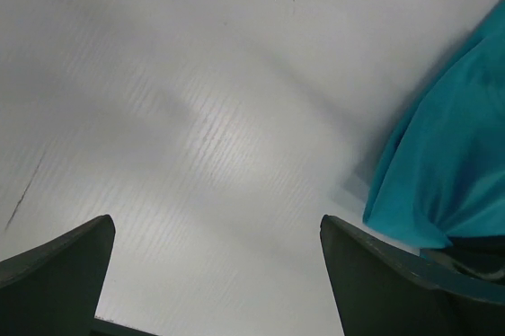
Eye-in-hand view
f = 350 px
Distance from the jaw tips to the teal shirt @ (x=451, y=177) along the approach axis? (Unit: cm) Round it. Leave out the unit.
12
